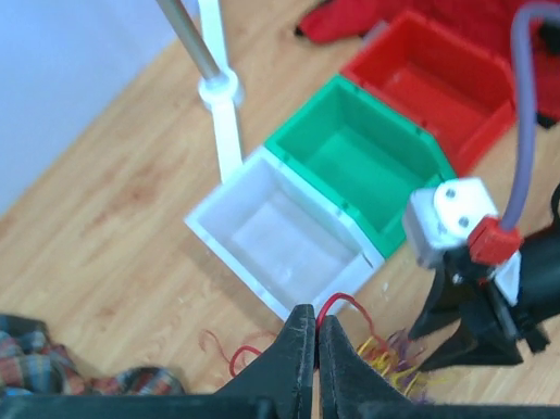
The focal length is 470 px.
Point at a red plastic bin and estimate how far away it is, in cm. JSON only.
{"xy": [431, 74], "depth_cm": 59.4}
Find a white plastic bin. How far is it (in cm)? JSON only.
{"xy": [296, 250], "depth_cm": 55.6}
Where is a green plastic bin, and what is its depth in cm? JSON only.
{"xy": [347, 142], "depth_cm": 59.0}
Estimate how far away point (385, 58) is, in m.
0.571
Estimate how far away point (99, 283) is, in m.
0.590
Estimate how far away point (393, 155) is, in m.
0.564
